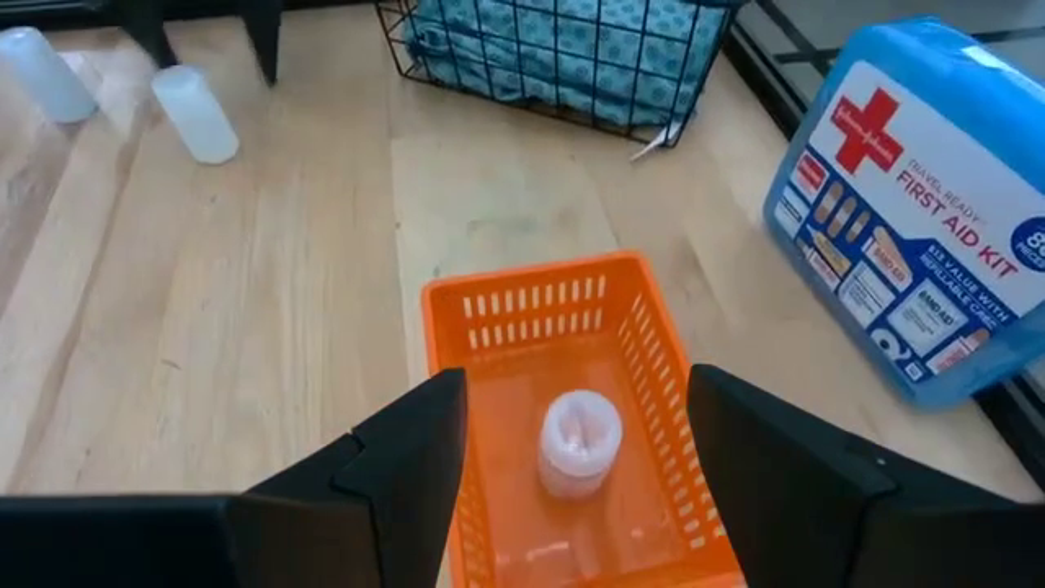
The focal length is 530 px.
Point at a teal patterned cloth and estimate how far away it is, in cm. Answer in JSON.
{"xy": [492, 62], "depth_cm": 39.6}
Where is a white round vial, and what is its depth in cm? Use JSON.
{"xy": [582, 432], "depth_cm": 22.1}
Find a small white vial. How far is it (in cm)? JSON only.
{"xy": [183, 92], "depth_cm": 34.6}
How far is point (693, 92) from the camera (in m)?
0.370
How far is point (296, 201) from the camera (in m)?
0.365
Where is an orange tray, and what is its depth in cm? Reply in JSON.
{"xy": [552, 329], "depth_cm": 29.1}
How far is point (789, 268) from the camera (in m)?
0.331
